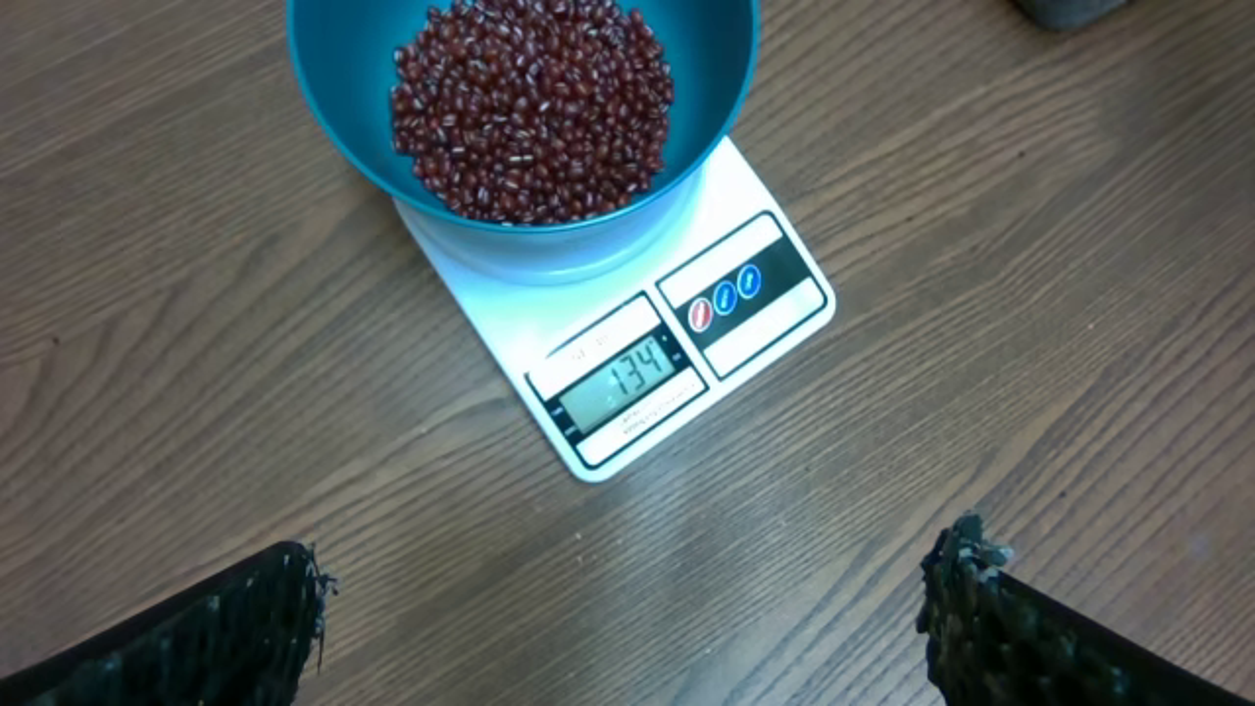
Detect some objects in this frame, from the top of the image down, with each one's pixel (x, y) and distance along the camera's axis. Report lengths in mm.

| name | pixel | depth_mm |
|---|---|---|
| blue bowl | [342, 50] | 242 |
| red bean | [506, 110] | 265 |
| white digital kitchen scale | [616, 340] | 291 |

